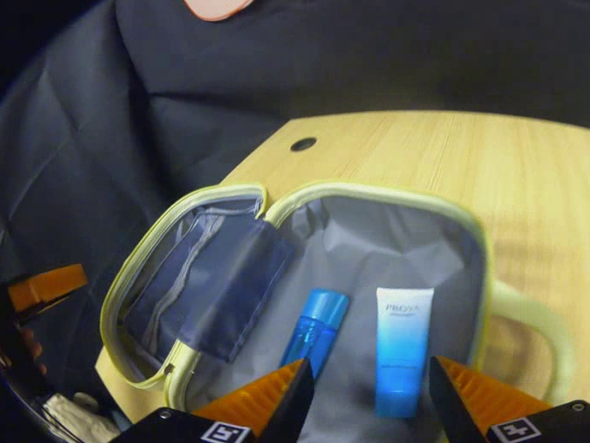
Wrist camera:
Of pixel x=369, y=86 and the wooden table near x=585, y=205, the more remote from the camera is pixel x=369, y=86.
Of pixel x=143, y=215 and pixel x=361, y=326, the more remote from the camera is pixel x=143, y=215.
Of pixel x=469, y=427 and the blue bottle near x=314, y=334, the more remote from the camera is the blue bottle near x=314, y=334.
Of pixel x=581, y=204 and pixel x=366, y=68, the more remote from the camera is pixel x=366, y=68.
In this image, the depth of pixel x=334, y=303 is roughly 234mm.
